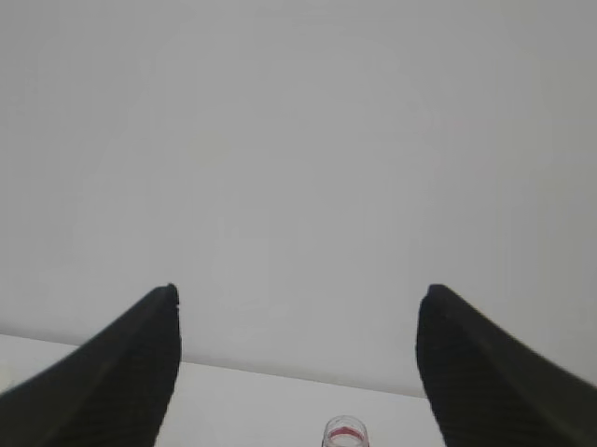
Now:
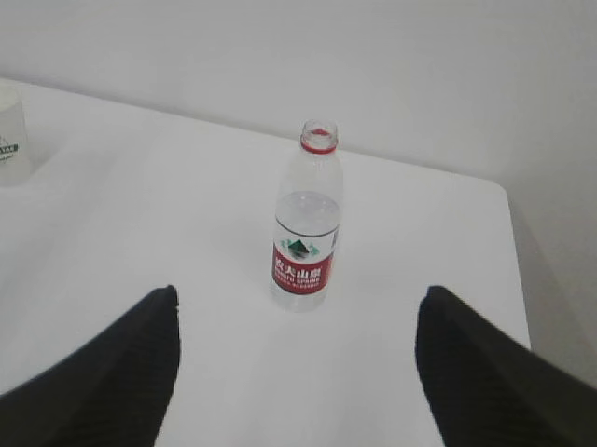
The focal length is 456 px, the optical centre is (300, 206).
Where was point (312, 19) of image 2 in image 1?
[320, 260]
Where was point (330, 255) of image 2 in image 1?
out of view
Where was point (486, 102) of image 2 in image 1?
[524, 328]
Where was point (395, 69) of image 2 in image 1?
[415, 300]
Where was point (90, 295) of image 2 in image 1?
out of view
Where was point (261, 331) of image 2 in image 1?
out of view
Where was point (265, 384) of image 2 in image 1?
out of view
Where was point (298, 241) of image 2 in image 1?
out of view
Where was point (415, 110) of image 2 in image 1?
hidden
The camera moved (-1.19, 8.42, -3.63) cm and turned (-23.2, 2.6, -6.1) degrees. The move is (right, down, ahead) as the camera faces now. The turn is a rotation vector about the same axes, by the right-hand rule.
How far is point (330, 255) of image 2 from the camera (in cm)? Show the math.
Match in image 1: out of view, so can't triangulate
Estimated depth ≈ 45.3 cm
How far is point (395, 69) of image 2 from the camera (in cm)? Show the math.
Match in image 1: (415, 300)
Lens distortion: small
Corrected for the turn = (415, 300) rotated by (23.2, -2.6, 6.1) degrees = (392, 124)
Parallax in y = 124 − 69 = 55 px
Pixels from centre = 124 − 206 = -82 px
Depth = (focal length × move down − pixels from centre × move ahead) ÷ parallax = (456 × 8.42 − (-82) × (-3.63)) ÷ 55 = (3839.52 − 297.66) ÷ 55 = 3541.86 ÷ 55 = 64.4 cm
